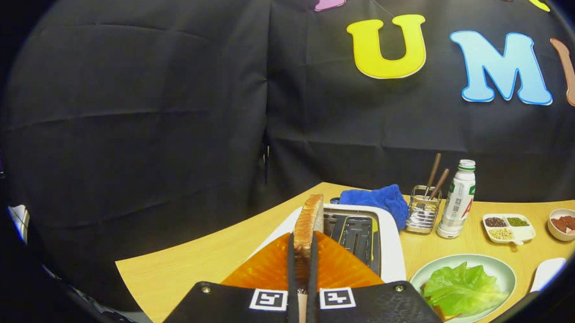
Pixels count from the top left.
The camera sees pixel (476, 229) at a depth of 33 cm.
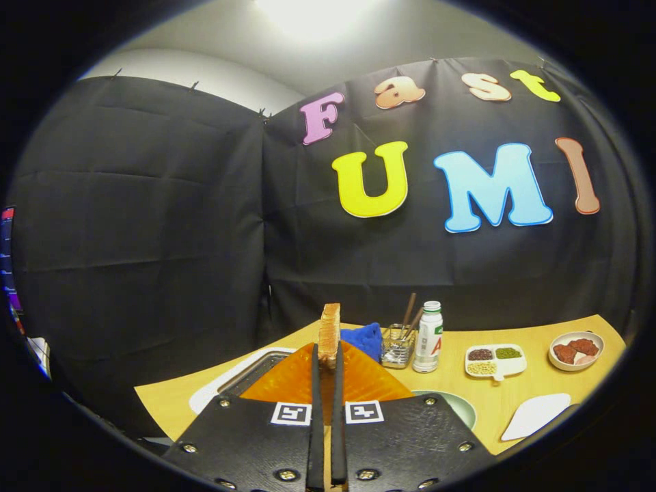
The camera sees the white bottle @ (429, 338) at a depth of 40 cm.
